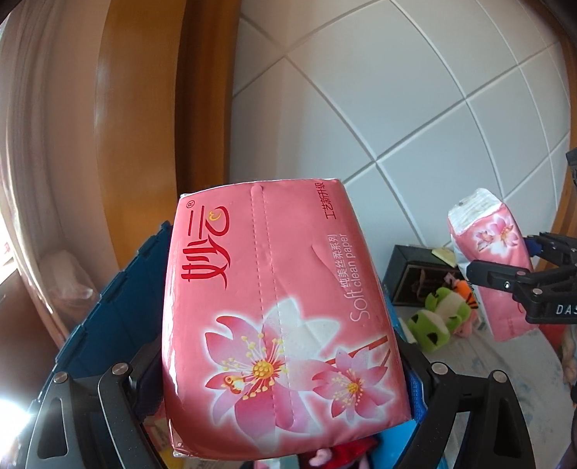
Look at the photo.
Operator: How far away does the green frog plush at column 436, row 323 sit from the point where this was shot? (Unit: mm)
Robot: 546 millimeters
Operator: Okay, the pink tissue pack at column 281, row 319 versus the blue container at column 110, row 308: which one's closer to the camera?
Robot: the pink tissue pack
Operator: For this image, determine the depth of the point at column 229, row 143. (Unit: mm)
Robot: 621 millimeters
